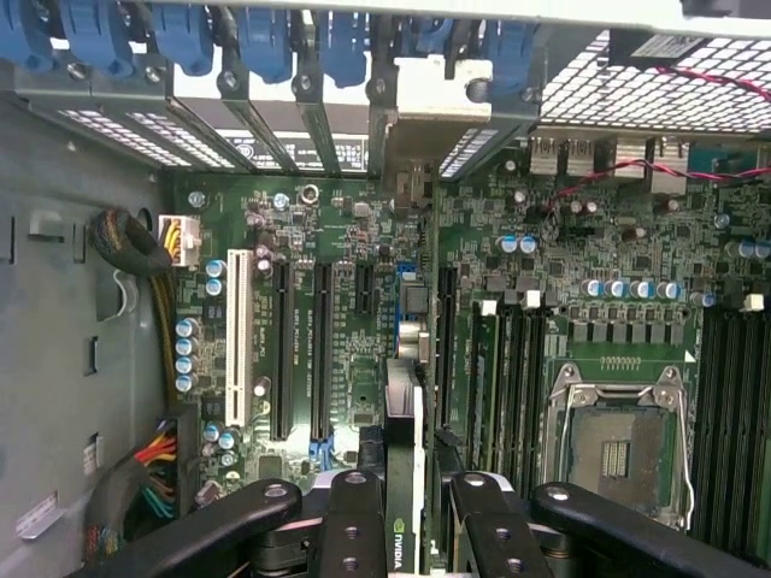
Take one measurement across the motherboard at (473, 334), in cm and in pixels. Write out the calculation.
Real size: about 28.1 cm
Endpoints: (178, 310), (718, 355)
Apparent size = sqrt((718 - 178)^2 + (355 - 310)^2) = 542 px
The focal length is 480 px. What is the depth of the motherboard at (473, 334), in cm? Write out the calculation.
Depth = focal length * real size / apparent size = 480 * 28.1 / 542 = 24.9 cm
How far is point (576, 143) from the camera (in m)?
0.224
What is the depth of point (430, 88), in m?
0.129
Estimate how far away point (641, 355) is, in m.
0.249
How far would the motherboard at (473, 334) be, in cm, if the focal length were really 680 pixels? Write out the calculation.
Depth = focal length * real size / apparent size = 680 * 28.1 / 542 = 35.3 cm
